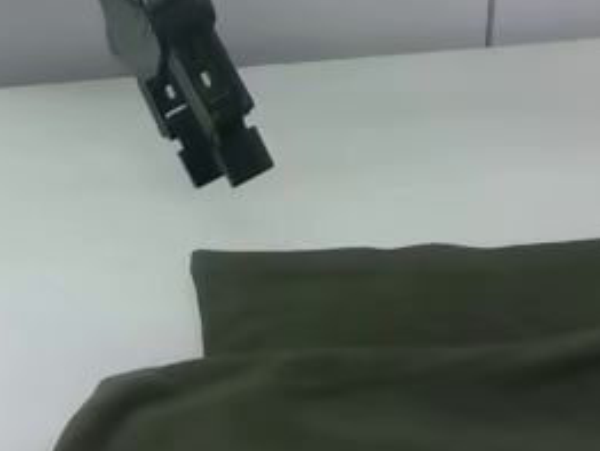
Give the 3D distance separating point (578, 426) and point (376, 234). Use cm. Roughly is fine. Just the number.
17

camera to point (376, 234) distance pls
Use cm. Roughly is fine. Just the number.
65

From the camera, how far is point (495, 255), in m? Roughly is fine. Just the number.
0.63

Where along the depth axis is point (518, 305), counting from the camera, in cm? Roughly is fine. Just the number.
59

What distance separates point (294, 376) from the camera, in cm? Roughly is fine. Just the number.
52

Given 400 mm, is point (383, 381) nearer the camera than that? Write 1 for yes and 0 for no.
0

